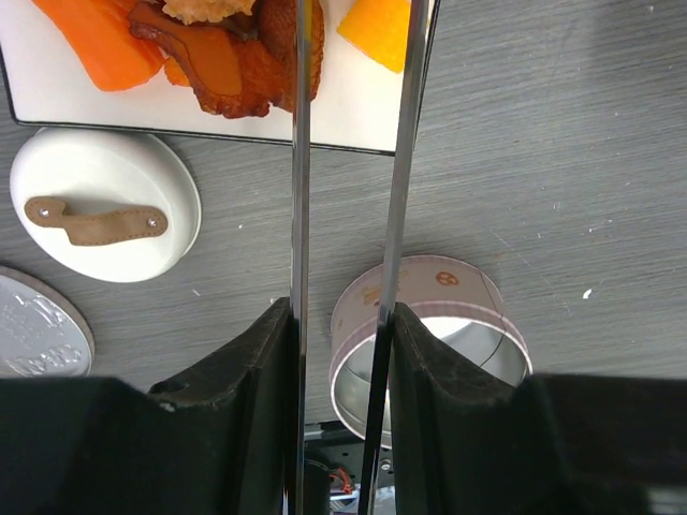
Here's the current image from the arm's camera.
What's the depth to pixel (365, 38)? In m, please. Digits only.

0.194

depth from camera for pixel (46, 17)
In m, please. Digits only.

0.201

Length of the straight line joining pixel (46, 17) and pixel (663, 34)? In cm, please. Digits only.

31.4

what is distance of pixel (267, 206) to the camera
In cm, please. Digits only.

27.6

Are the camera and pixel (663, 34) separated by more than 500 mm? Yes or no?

No

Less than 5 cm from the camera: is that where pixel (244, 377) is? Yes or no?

No

